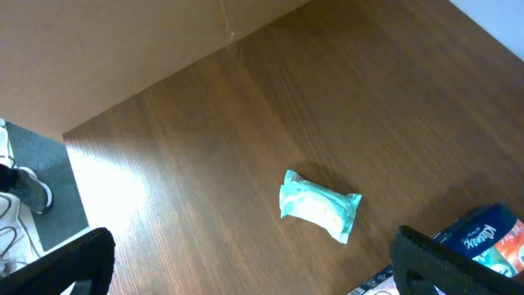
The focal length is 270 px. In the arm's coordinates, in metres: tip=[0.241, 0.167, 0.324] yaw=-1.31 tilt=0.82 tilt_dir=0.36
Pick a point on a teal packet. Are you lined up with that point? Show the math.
Teal packet: pixel (312, 203)
Spot straight below the gripper: (282, 246)
Offset right in the image ≈ 0.045 m
Offset up in the image ≈ 0.060 m
Image right, in the arm's axes = (cos(yaw), sin(yaw)) = (cos(-1.31), sin(-1.31)) = (0.258, -0.966)
Image up, in the arm's axes = (-sin(yaw), cos(yaw)) = (0.966, 0.258)
Move = offset right × image right + offset up × image up = 0.045 × (0.258, -0.966) + 0.060 × (0.966, 0.258) = (0.070, -0.028) m
Goal = tip + move = (0.241, 0.167) + (0.070, -0.028) = (0.311, 0.139) m
Length of the move = √(0.070² + (-0.028)²) = 0.075 m
Lined up (within 0.02 m)? 0.075 ≥ 0.02, so no
